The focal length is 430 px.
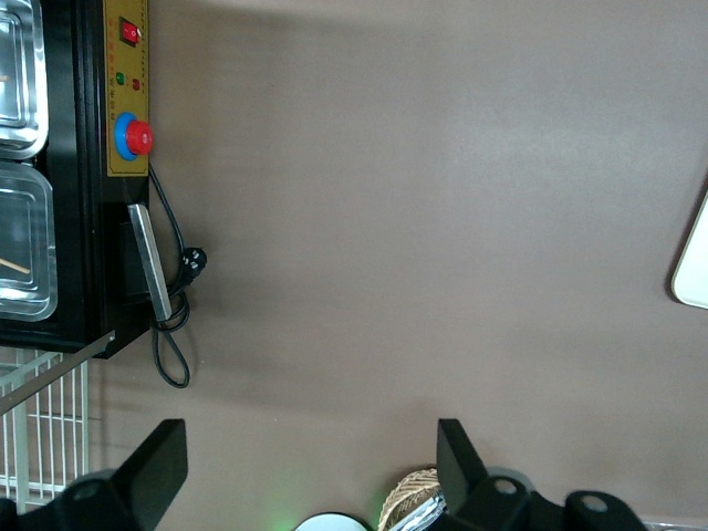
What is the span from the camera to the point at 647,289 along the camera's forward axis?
1.971 ft

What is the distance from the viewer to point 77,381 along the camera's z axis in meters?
0.671

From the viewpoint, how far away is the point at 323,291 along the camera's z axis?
2.030 feet

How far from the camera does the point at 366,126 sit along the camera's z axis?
0.564 meters

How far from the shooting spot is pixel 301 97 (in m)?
0.559

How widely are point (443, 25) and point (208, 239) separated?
0.419 m

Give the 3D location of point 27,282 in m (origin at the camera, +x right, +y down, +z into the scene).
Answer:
(-0.373, 0.013, 0.482)

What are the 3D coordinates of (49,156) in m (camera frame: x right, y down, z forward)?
(-0.324, -0.121, 0.449)

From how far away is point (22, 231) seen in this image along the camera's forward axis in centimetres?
47.2

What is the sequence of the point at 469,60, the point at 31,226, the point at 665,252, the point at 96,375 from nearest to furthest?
the point at 31,226
the point at 469,60
the point at 665,252
the point at 96,375

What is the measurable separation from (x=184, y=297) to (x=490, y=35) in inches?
21.42

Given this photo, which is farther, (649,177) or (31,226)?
(649,177)

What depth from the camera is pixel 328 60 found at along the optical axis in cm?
54.7

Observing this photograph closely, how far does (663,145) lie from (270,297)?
1.860 ft

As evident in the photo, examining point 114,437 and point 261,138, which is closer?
point 261,138

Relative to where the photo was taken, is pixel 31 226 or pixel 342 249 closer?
pixel 31 226

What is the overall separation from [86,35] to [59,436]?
606 mm

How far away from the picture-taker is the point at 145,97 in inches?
21.54

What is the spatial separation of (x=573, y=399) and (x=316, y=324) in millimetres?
403

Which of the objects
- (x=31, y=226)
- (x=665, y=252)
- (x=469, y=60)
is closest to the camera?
(x=31, y=226)

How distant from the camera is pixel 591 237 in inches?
23.08

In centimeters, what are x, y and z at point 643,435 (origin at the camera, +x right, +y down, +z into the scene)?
(43.9, 25.2, 65.4)

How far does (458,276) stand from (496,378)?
0.563ft
